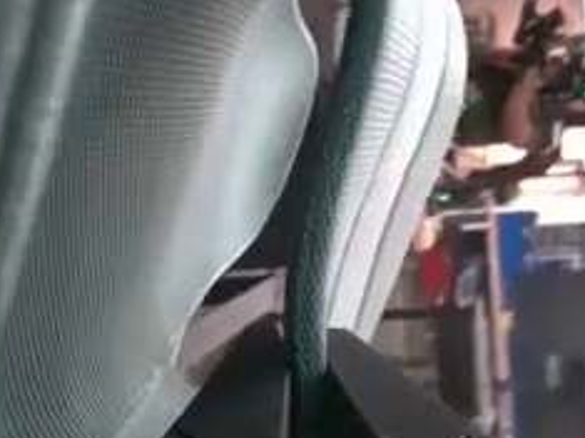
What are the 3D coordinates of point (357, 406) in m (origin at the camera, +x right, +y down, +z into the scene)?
(0.006, 0.019, 0.081)

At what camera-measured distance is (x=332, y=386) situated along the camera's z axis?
0.290ft

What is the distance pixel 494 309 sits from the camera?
2902 millimetres

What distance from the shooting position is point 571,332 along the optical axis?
9.292ft

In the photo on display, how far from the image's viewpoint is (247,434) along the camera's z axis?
7.2 centimetres

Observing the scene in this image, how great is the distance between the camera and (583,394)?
282.1 cm

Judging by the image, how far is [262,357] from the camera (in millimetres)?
93

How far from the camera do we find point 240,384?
0.274ft

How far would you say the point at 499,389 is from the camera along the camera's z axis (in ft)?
9.47

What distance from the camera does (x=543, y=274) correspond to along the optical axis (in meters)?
2.85

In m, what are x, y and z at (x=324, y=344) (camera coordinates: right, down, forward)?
(0.004, 0.015, 0.096)
